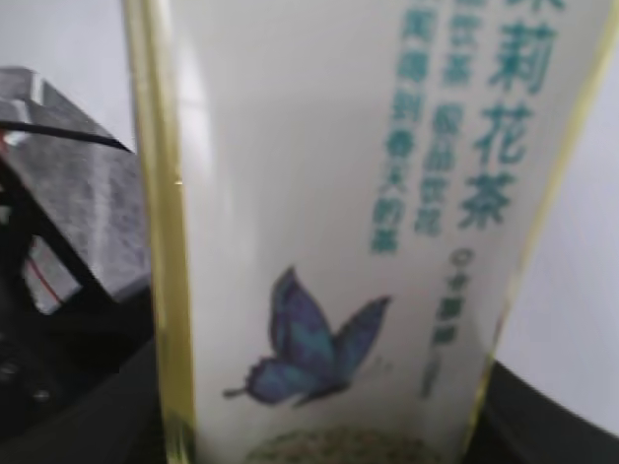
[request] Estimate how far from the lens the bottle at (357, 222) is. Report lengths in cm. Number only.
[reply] 5.5
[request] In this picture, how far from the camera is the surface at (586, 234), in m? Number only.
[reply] 0.241
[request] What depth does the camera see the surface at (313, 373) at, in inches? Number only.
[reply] 2.5
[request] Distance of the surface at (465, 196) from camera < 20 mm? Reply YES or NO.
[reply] NO
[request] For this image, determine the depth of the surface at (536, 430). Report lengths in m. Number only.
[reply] 0.068
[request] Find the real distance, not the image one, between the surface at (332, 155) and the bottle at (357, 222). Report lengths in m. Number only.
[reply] 0.008
